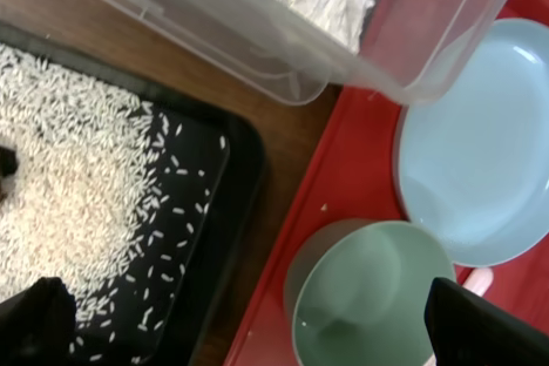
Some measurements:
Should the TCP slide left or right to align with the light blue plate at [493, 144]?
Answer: Aligning the TCP with the light blue plate at [493, 144] requires a shift to the right.
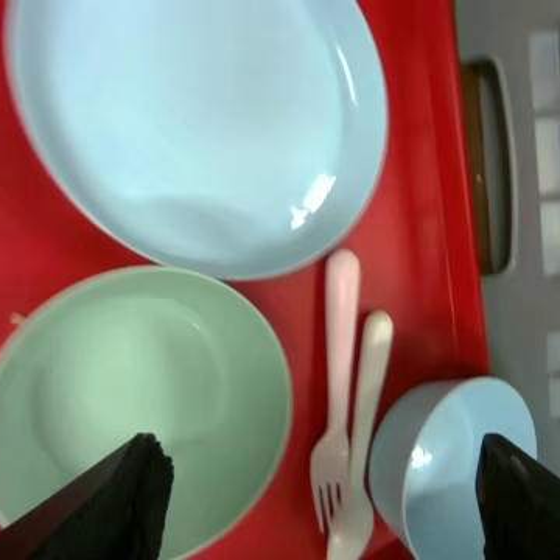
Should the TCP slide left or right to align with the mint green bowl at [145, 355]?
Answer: Aligning the TCP with the mint green bowl at [145, 355] requires a shift to the left.
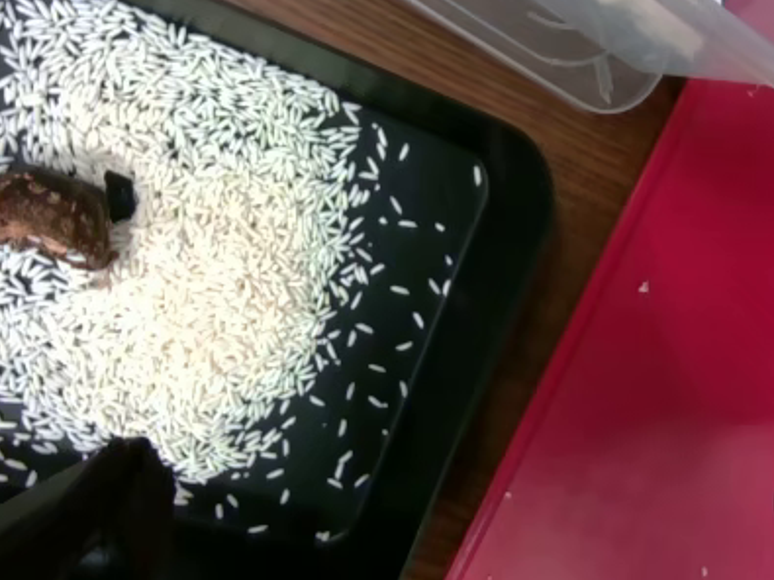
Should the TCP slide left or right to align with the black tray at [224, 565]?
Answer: Aligning the TCP with the black tray at [224, 565] requires a shift to the left.
